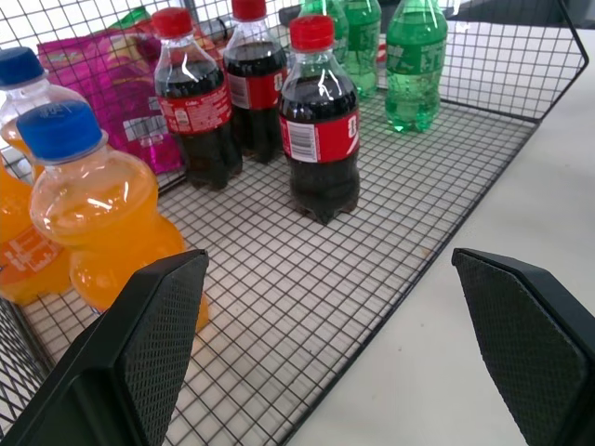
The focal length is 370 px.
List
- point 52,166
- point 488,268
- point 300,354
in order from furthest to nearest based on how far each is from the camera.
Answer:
point 300,354, point 52,166, point 488,268

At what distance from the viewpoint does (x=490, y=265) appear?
0.086m

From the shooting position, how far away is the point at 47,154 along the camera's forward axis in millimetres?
151

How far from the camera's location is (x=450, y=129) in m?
0.422

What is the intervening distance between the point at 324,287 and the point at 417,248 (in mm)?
82

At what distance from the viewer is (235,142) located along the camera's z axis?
0.355 metres

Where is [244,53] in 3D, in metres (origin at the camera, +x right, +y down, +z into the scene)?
(-0.047, -0.155, 0.324)

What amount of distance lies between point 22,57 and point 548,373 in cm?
30.1

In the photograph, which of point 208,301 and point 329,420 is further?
point 208,301

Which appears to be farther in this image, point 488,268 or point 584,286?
point 584,286

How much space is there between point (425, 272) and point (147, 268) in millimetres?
228

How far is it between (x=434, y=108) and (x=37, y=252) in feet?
1.313

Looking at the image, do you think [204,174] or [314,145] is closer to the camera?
[314,145]

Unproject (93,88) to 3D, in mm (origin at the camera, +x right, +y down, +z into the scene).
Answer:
(-213, -145, 380)

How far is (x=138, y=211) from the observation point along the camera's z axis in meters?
0.177

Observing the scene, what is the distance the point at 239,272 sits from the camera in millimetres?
288

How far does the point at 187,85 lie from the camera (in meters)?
0.297

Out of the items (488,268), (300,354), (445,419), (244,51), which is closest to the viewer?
(488,268)

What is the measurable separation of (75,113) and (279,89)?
0.729ft

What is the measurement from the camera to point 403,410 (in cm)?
20.0

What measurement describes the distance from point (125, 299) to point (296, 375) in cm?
17.1

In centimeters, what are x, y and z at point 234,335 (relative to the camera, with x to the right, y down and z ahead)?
(-4.1, 7.4, 24.6)

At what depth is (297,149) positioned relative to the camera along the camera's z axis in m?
0.274
